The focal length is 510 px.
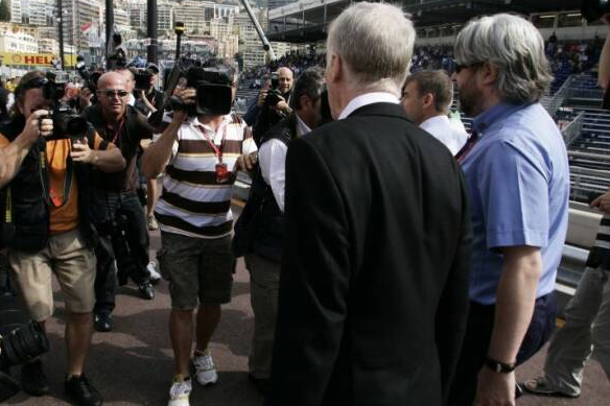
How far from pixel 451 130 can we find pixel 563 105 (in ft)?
77.7

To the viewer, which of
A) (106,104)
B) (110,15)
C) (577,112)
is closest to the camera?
(106,104)

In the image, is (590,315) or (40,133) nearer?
(40,133)

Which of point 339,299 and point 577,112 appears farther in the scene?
point 577,112

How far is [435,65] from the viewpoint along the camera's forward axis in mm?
35381

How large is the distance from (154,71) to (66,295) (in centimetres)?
584

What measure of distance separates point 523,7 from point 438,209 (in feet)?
125

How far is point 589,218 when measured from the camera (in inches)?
234

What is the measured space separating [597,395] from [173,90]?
3.50 m

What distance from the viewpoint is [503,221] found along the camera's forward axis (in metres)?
1.82

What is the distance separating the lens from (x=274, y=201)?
305cm

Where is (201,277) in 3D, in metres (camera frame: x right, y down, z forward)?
(-0.69, 0.49, 3.29)

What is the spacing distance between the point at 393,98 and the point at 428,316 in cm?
63

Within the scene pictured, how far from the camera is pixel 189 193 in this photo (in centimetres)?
317

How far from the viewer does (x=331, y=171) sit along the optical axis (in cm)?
125

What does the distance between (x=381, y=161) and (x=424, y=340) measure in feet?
1.78

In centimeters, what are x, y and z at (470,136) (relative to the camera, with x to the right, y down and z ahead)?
(70, -29, 223)

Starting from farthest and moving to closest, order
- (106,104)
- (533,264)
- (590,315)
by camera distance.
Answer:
(106,104) → (590,315) → (533,264)

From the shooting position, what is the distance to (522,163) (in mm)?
1852

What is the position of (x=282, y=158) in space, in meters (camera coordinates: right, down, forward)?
(-0.13, -0.26, 2.87)

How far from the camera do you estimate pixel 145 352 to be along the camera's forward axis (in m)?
3.78

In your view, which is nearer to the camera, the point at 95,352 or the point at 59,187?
the point at 59,187

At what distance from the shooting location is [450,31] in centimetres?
4066
